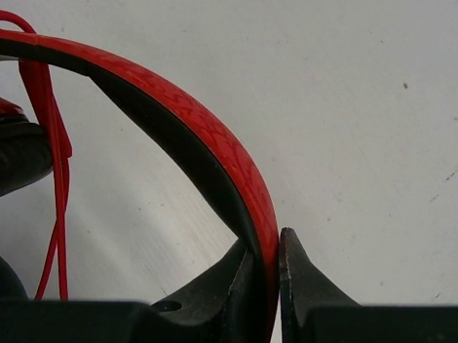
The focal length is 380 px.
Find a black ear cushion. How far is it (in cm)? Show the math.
Position in the image: (12, 149)
Opposite edges: (13, 116), (13, 189)
Size in the image = 189 − 116 = 73 px
True size ≈ 2.8 cm
Depth = focal length × true size ÷ size in the image = 380 × 2.8 ÷ 73 = 14.6 cm
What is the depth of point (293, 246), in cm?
13.2
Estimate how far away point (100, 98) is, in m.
0.315
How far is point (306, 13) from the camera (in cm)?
39.6
